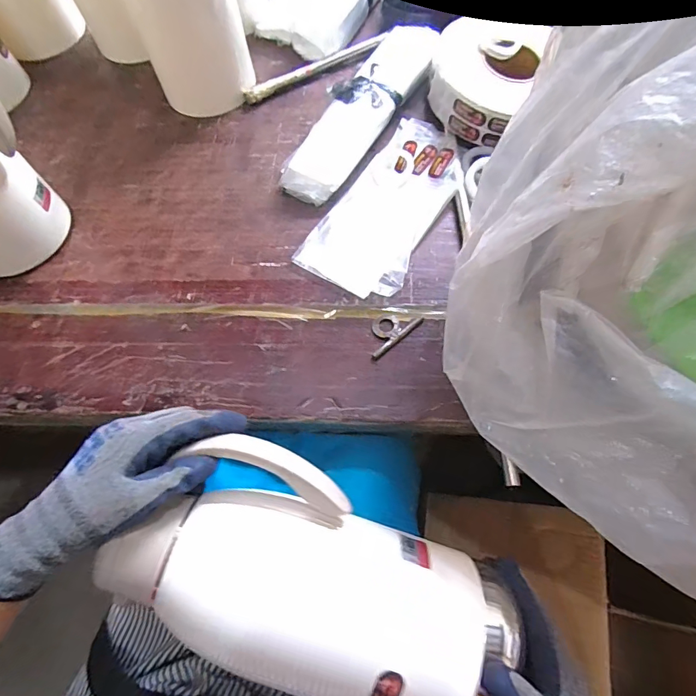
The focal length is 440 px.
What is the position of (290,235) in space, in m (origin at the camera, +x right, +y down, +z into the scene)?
(-0.072, -0.140, 0.542)

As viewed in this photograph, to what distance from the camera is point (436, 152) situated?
0.573m

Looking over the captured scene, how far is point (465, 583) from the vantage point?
33.5 centimetres

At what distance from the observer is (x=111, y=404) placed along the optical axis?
46.2cm

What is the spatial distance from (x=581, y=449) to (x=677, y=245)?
0.148 metres

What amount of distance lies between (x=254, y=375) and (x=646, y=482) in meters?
0.355

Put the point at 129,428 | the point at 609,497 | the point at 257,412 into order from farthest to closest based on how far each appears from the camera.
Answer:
the point at 257,412
the point at 129,428
the point at 609,497

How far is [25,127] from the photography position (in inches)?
24.13

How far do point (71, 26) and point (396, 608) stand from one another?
921mm

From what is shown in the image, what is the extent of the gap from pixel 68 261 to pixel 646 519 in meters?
0.626

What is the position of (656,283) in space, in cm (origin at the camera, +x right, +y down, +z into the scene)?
(20.6, -4.3, 29.1)

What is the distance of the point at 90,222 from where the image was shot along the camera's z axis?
557 mm

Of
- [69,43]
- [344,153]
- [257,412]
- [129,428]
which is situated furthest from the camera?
[69,43]

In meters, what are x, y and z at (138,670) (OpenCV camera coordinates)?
(-0.185, 0.284, 0.384)

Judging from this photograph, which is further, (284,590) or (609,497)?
(284,590)

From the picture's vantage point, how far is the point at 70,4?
26.51 inches

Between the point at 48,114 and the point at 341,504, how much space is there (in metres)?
0.693

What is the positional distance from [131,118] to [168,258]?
0.257 m

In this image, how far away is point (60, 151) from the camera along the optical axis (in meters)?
0.599

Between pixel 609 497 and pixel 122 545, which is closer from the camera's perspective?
pixel 609 497

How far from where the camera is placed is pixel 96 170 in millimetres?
583

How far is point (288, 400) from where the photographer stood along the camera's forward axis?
46.4cm

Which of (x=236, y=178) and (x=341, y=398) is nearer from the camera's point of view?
(x=341, y=398)
